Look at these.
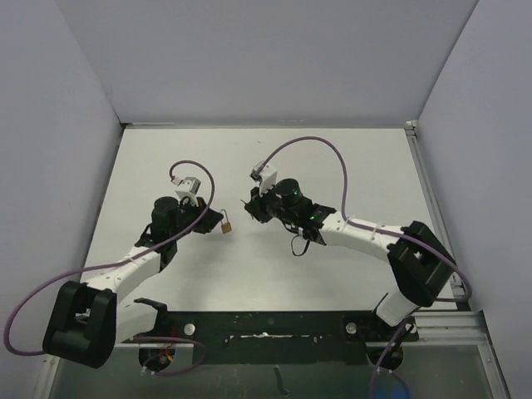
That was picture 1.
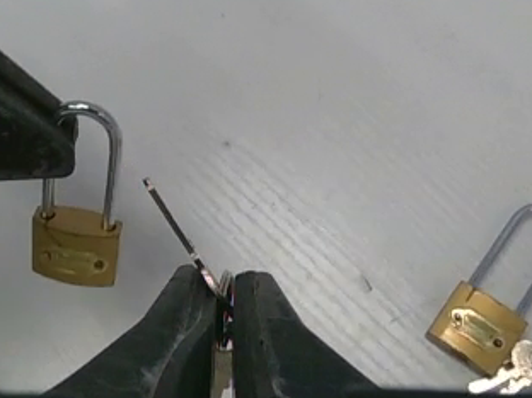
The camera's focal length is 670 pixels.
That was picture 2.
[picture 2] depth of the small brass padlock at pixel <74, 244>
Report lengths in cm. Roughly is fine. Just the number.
22

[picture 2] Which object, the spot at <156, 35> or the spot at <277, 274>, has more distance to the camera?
spot at <156, 35>

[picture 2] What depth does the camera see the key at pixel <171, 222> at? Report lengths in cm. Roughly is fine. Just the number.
30

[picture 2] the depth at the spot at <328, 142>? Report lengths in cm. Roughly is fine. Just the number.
30

